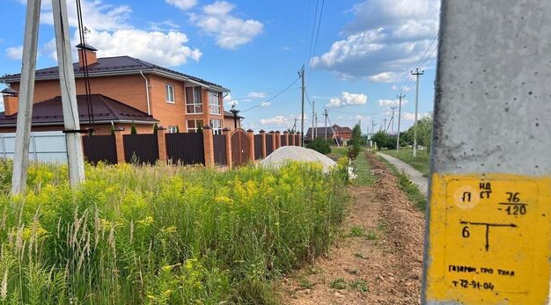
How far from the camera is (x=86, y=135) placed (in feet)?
53.0

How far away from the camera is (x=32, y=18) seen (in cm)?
505

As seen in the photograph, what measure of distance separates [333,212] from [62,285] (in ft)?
11.8

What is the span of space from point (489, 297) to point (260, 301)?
6.84 ft

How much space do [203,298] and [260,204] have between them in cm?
166

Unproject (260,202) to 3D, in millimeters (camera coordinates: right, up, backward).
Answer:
(-174, -602, -3923)

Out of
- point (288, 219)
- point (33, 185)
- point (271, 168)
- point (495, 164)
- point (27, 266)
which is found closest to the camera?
point (495, 164)

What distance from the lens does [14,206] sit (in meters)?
3.26

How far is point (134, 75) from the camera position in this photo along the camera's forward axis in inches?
867

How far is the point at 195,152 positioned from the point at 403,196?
400 inches

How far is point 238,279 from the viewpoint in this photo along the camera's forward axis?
9.73 ft

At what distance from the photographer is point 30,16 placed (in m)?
5.04

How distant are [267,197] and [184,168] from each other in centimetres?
491

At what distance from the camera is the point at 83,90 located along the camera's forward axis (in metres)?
22.8

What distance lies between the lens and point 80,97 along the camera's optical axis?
72.5 feet

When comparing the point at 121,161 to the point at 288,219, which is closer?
the point at 288,219

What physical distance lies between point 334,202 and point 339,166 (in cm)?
364

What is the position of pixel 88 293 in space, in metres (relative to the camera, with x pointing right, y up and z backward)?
(-1.36, -1.03, -2.38)

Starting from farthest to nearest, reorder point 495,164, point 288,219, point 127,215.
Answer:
point 288,219 → point 127,215 → point 495,164

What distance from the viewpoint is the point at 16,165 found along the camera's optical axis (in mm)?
5330

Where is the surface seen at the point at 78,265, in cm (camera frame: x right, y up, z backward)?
(-138, -80, -229)

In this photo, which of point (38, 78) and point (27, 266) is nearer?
point (27, 266)

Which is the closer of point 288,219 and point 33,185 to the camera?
point 288,219
